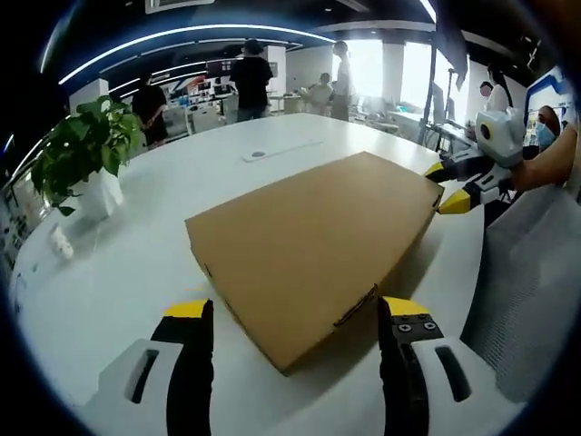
| farther one between the surface at column 438, row 140 and the surface at column 280, row 343 | the surface at column 438, row 140 |
| the surface at column 359, row 181 farther than the surface at column 339, row 269 by | 98 millimeters |
| the surface at column 349, row 259 vs the surface at column 440, row 235 farther | the surface at column 440, row 235 |
| estimated 3D distance, the surface at column 440, row 235 to the surface at column 339, row 269 | 272 millimeters |
| distance from camera to the surface at column 398, row 213 | 175 millimeters |
| dist the surface at column 349, row 259 to the surface at column 359, row 181 | 123 millimeters |
